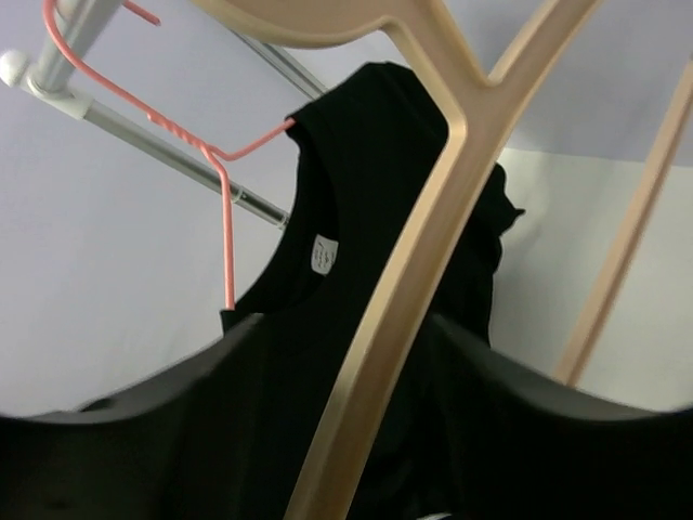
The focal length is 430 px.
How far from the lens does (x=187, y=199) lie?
0.742 m

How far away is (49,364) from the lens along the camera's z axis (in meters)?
0.698

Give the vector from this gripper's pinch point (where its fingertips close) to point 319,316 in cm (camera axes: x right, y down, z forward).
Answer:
(-1.8, 1.4, 12.0)

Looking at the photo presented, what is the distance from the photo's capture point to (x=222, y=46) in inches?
27.39

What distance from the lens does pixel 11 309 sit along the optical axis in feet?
2.113

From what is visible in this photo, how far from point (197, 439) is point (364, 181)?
0.267 m

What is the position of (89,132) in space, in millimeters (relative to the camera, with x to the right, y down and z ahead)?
(-393, -198, 631)

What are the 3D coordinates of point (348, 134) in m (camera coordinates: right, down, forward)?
(-0.002, -0.097, 0.319)

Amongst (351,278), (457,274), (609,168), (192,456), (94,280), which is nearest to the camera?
(192,456)

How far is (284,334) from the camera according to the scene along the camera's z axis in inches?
9.92

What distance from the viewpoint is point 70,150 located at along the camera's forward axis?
2.051 feet

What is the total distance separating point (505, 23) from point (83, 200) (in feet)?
2.074

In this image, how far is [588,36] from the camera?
1.207 ft

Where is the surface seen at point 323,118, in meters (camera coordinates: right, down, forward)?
(-0.020, -0.104, 0.303)

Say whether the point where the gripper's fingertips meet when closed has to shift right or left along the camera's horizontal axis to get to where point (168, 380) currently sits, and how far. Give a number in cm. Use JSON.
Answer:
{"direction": "left", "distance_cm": 3.6}

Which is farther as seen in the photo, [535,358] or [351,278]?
[535,358]

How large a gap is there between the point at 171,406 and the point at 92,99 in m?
0.399

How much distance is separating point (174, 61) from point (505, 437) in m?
0.752

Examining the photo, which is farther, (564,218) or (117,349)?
(117,349)

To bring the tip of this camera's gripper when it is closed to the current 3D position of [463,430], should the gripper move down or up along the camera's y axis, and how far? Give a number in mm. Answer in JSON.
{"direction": "down", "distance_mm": 20}

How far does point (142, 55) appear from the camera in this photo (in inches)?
25.12

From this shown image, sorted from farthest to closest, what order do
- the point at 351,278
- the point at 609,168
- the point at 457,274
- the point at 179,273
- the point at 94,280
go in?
the point at 179,273 > the point at 94,280 > the point at 609,168 > the point at 457,274 > the point at 351,278

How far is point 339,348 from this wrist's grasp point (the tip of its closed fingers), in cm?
13.3

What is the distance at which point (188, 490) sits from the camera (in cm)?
7.5

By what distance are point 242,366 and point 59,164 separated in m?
0.676

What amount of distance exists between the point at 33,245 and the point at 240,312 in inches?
23.11

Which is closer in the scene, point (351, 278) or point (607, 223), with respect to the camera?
point (351, 278)
